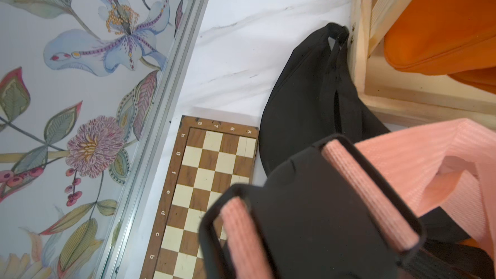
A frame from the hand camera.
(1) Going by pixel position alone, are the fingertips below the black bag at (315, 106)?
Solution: yes
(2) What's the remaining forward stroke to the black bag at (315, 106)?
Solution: 17.9 cm
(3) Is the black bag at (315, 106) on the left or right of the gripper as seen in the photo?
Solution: right
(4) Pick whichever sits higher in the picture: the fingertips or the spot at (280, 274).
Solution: the fingertips
